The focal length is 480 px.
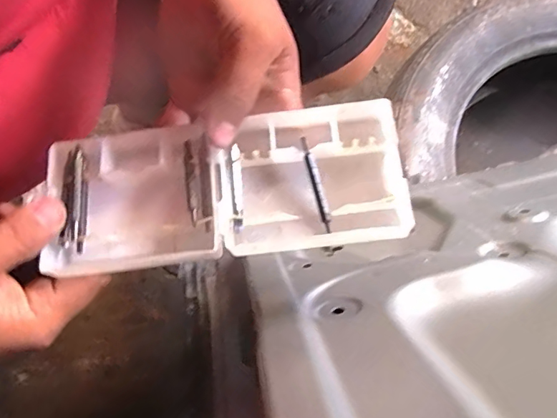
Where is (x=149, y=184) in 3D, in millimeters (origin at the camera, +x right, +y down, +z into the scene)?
(-83, -16, 311)

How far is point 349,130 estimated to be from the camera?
320 mm

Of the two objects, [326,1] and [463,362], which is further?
[326,1]

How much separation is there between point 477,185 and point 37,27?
446 mm

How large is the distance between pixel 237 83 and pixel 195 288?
26.3cm

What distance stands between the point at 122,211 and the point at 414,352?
195mm

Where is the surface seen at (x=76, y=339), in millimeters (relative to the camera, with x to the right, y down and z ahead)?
(-307, 199, 733)

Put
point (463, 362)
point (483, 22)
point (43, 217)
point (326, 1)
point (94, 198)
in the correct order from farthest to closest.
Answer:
1. point (483, 22)
2. point (326, 1)
3. point (94, 198)
4. point (43, 217)
5. point (463, 362)

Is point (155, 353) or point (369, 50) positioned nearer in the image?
point (369, 50)

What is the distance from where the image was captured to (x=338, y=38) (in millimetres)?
372

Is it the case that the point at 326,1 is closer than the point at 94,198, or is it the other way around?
the point at 94,198

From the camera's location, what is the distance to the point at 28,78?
1.106 ft

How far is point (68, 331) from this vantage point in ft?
2.43

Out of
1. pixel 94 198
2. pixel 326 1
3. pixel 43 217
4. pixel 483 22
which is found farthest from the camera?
pixel 483 22

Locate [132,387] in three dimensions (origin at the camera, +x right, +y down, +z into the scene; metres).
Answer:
(-0.214, 0.261, 0.703)

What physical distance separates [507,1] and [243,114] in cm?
56.9

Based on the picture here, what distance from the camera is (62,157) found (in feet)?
1.03

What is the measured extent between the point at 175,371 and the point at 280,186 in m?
0.49

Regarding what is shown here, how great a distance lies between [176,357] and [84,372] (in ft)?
0.47

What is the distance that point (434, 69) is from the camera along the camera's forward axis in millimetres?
653

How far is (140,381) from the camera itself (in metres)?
0.70

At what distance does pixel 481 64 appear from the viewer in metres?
0.68

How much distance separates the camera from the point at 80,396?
2.326ft
